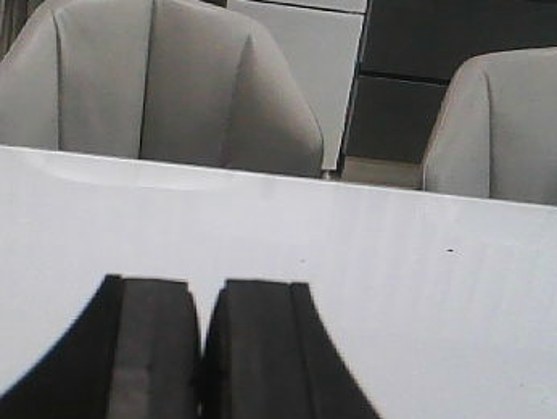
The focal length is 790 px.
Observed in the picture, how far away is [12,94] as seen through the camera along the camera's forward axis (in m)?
1.042

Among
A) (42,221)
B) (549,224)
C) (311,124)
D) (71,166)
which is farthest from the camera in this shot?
(311,124)

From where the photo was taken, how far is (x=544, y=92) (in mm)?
1157

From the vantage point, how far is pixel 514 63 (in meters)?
1.157

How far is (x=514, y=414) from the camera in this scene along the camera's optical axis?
52.5 centimetres

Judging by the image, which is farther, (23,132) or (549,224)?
(23,132)

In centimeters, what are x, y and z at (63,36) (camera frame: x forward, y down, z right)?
(111.1, -25.0, -31.1)

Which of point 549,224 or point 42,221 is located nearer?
point 42,221

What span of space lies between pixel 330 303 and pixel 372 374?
0.101m

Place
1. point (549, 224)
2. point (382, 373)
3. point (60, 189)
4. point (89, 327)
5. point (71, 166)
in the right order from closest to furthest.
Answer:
point (89, 327)
point (382, 373)
point (60, 189)
point (71, 166)
point (549, 224)

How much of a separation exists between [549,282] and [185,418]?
2.317ft

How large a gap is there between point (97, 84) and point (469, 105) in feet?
1.745

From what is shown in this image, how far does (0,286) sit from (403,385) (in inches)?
11.46

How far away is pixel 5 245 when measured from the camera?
63.4 centimetres

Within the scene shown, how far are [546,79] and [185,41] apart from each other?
52.4 cm

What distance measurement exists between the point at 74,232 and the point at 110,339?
1.979 feet

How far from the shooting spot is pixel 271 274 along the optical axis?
2.178ft

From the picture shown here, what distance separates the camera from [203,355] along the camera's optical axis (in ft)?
0.368

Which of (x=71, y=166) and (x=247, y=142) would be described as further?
(x=247, y=142)

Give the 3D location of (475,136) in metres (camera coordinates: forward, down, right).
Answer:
(1.106, -0.101, 0.268)

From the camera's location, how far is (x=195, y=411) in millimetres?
88

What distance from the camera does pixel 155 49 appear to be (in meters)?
1.182

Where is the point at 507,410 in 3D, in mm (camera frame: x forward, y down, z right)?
(528, 126, 144)
